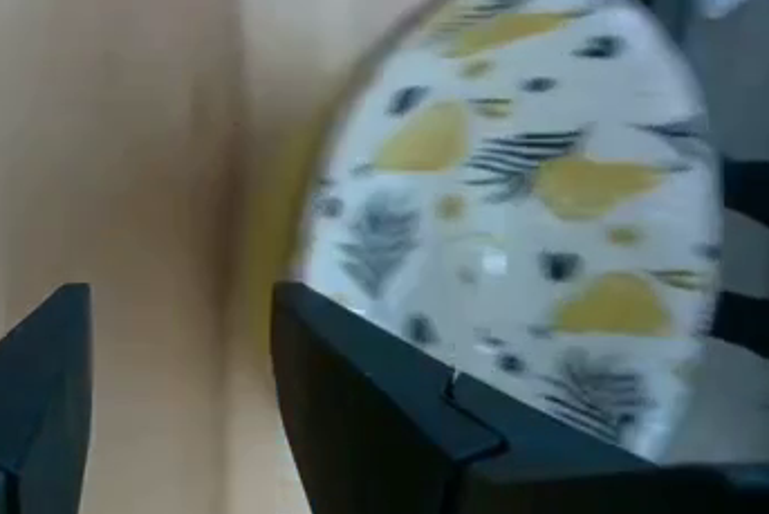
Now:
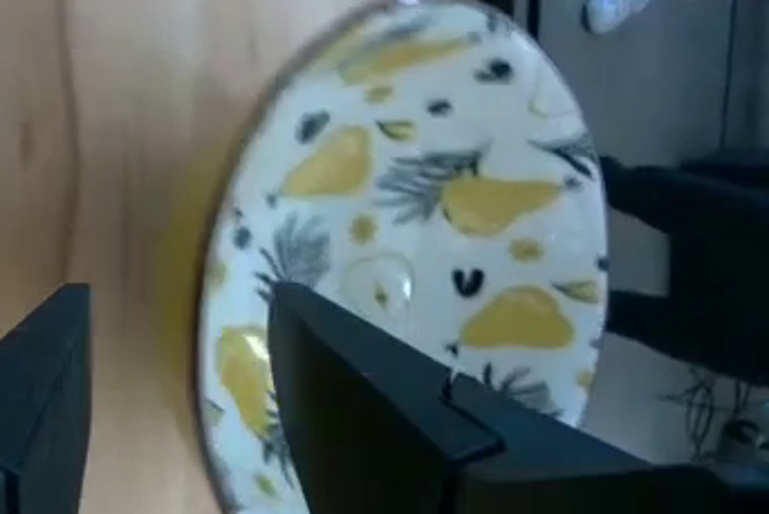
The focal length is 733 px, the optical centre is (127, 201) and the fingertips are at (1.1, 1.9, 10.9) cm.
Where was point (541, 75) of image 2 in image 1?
[652, 54]
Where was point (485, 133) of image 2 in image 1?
[587, 113]
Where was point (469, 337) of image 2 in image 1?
[558, 322]
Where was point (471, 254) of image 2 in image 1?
[565, 237]
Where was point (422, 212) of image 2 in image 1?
[515, 192]
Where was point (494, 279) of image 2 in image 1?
[587, 263]
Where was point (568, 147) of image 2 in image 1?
[676, 129]
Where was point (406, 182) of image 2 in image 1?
[500, 161]
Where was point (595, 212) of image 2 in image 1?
[703, 198]
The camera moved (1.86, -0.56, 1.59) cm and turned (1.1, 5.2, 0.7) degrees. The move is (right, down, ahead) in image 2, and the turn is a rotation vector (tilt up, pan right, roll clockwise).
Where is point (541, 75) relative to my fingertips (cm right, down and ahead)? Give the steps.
Same point in image 1: (652, 54)
Lens distortion: too large to triangulate
Depth ~ 14.6 cm
Right of the camera = (x - centre x) * depth / focal length = (541 - 127) * 14.6 / 733 = 8.2 cm
Down from the camera = (y - centre y) * depth / focal length = (75 - 201) * 14.6 / 733 = -2.5 cm
From the fingertips = (right, down, depth) - fingertips = (8.2, -2.5, 14.6) - (1.1, 1.9, 10.9) = (7.1, -4.4, 3.7) cm
Between the fingers? no
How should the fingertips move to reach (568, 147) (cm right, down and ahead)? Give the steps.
Same point in image 1: (676, 129)
Lens distortion: too large to triangulate
Depth ~ 15.5 cm
Right of the camera = (x - centre x) * depth / focal length = (568 - 127) * 15.5 / 733 = 9.3 cm
Down from the camera = (y - centre y) * depth / focal length = (147 - 201) * 15.5 / 733 = -1.1 cm
From the fingertips = (right, down, depth) - fingertips = (9.3, -1.1, 15.5) - (1.1, 1.9, 10.9) = (8.2, -3.0, 4.6) cm
Between the fingers? no
